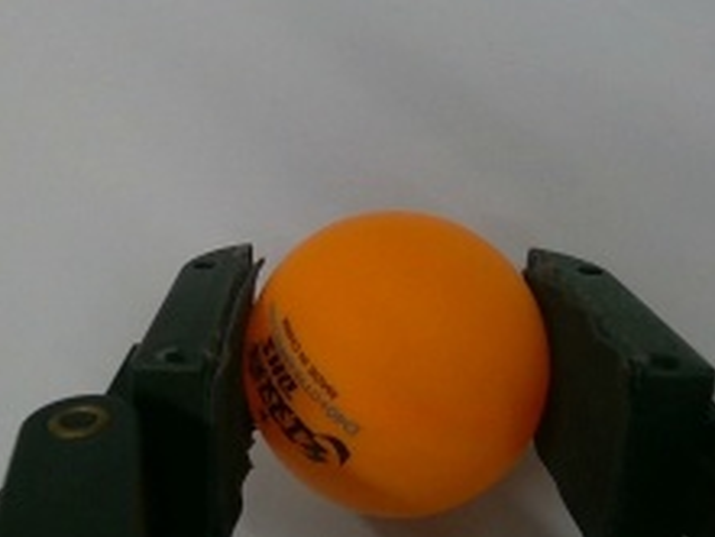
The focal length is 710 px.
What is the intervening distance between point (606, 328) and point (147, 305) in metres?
0.08

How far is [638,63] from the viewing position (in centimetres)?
13.8

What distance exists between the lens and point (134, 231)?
0.13 meters

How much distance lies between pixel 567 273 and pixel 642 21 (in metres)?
0.08

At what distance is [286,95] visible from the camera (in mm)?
140

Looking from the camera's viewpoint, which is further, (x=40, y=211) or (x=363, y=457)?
(x=40, y=211)

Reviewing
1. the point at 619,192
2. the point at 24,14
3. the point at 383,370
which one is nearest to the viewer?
the point at 383,370

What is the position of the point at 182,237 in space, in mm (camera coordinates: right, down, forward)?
(-32, -6, 129)

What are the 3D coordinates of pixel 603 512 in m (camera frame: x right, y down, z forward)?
(0.025, 0.025, 0.073)

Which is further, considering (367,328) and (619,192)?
(619,192)

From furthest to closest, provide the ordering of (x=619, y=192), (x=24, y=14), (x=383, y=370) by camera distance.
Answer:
(x=24, y=14), (x=619, y=192), (x=383, y=370)

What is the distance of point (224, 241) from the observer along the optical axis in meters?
0.13

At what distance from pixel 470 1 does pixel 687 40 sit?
0.04 metres

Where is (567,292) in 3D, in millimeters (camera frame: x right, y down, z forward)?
(24, 3, 82)

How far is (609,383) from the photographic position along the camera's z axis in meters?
0.07

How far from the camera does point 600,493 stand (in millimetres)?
74

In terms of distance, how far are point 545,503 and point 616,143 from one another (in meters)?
0.07

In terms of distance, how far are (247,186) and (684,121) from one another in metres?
0.08

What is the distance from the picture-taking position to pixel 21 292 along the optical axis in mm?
127

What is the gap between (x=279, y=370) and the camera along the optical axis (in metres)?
0.07

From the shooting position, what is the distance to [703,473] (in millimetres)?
70

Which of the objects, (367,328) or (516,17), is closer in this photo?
(367,328)
